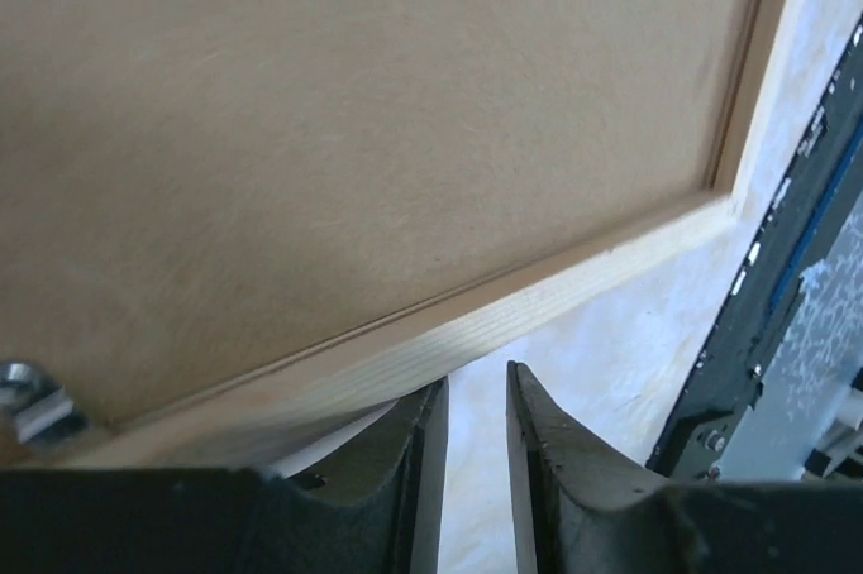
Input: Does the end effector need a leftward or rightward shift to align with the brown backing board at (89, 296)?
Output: Left.
